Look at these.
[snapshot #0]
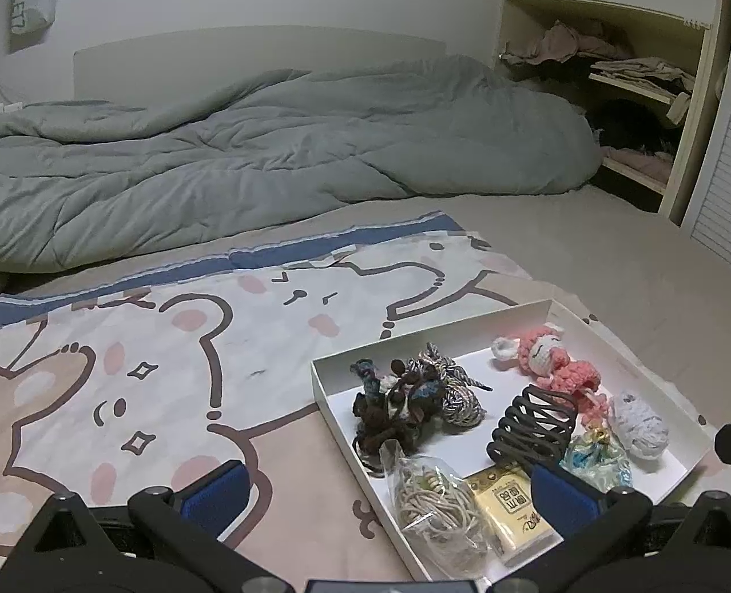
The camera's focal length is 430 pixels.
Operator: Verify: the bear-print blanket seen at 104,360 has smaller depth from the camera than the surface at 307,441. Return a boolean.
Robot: false
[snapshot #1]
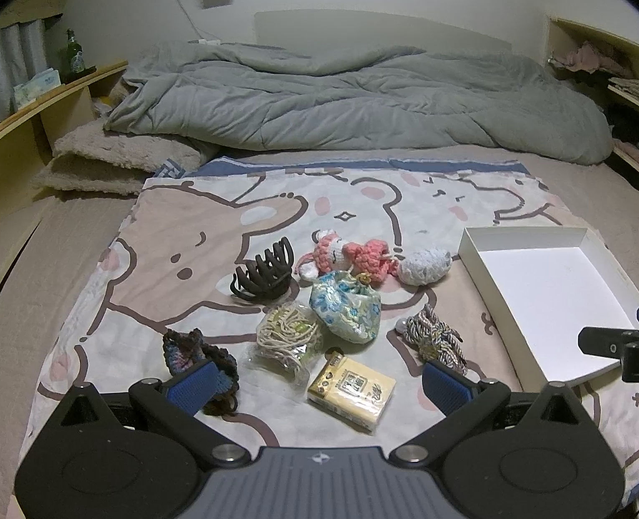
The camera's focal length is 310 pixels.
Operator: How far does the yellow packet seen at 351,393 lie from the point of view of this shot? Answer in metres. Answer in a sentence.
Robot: The depth is 0.276 meters.
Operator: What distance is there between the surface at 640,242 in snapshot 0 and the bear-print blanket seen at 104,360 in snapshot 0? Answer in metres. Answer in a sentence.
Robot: My estimate is 1.047 meters.
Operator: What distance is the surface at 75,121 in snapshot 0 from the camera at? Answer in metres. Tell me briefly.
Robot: Somewhere near 0.769 meters.
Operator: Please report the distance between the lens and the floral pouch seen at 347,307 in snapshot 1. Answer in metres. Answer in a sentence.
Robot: It's roughly 0.324 meters from the lens.
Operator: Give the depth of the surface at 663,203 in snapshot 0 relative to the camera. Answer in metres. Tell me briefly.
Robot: Close to 0.956 meters.
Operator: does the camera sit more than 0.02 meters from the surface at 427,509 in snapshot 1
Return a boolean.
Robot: true
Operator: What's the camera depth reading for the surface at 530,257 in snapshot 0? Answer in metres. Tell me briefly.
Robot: About 0.726 meters.
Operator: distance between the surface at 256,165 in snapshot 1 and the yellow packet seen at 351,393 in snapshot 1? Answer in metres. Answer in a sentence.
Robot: It comes to 0.567 meters.
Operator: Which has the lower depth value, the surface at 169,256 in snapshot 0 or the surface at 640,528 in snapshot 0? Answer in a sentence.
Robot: The surface at 640,528 in snapshot 0 is the nearer one.
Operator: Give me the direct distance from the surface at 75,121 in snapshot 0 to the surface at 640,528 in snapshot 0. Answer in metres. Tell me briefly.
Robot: Straight line: 1.128 meters.
